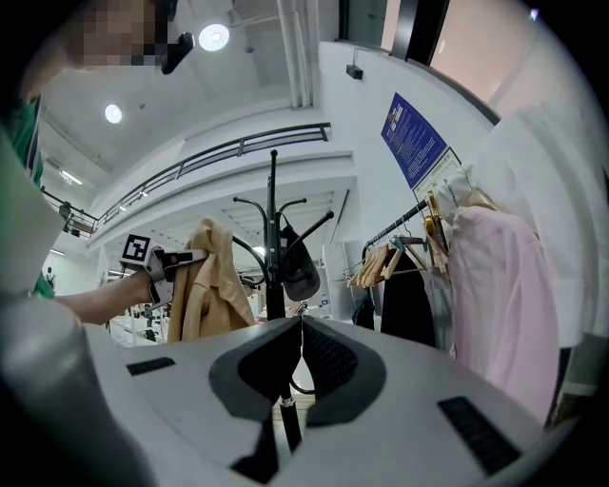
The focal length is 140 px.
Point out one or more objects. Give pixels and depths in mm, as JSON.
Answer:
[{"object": "dark cap", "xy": [300, 274], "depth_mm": 489}]

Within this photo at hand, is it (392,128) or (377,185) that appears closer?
(392,128)

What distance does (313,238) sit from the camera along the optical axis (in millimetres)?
3796

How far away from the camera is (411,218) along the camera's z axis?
50.7 centimetres

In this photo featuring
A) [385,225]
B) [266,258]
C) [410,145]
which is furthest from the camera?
[385,225]

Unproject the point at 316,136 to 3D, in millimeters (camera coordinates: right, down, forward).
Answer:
(182, -1633, 1851)

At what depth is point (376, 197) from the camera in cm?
102.0

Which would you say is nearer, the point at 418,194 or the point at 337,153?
the point at 418,194

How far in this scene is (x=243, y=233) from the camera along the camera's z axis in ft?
9.00

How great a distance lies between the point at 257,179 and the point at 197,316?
1.51 meters

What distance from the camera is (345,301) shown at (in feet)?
3.66

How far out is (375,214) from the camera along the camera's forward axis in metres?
1.08

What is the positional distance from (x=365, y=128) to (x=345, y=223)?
1.30m

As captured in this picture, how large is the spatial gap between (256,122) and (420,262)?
3.44m

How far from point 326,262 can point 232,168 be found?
143.2cm

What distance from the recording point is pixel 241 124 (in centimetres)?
233.8

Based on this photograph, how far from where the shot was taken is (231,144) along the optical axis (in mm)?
1965

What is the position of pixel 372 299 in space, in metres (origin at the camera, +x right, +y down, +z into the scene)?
(0.443, 0.350, 0.851)
